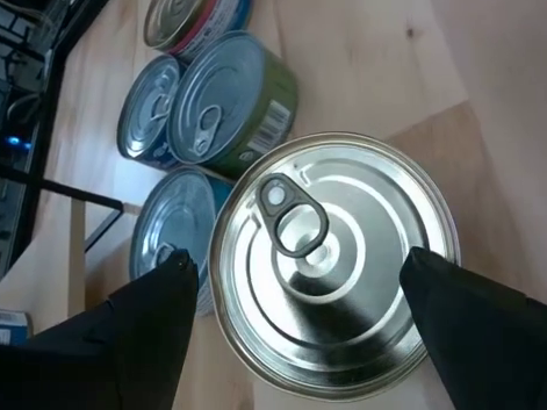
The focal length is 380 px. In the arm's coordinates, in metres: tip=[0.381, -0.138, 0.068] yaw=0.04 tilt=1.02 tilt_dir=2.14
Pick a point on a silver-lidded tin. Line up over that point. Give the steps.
Silver-lidded tin: pixel (333, 265)
Spot straight below the gripper: (334, 283)
Error right in the image ≈ 0.000 m
Error up in the image ≈ 0.006 m
Image right, in the arm's axes = (cos(yaw), sin(yaw)) = (cos(0.04), sin(0.04)) = (0.999, 0.040)
Image up, in the arm's axes = (-sin(yaw), cos(yaw)) = (-0.040, 0.999)
Move = error right × image right + error up × image up = 0.000 × (0.999, 0.040) + 0.006 × (-0.040, 0.999) = (0.000, 0.006) m
Goal = tip + move = (0.381, -0.138) + (0.000, 0.006) = (0.381, -0.132) m
Distance to move = √(0.000² + 0.006²) = 0.006 m
Already lined up (within 0.02 m)? 0.006 < 0.02, so yes
